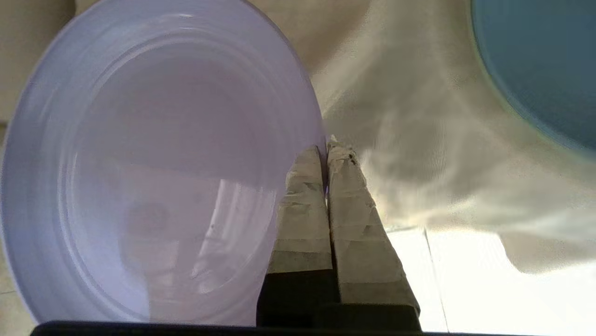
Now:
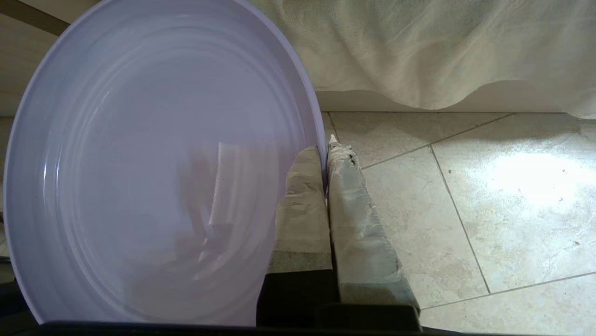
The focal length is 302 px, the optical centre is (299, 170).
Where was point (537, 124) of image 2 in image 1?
hidden
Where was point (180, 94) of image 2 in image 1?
out of view
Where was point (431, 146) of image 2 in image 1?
[426, 229]
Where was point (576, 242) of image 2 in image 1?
out of view
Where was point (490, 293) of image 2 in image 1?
out of view
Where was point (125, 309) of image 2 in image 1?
out of view
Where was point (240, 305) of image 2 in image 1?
out of view
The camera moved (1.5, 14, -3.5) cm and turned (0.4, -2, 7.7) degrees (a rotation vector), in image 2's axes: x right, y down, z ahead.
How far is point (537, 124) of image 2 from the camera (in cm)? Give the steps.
In image 1: hidden, so can't triangulate
Depth ≈ 58.3 cm
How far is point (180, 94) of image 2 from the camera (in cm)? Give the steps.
In image 1: out of view, so can't triangulate
Depth ≈ 17.2 cm
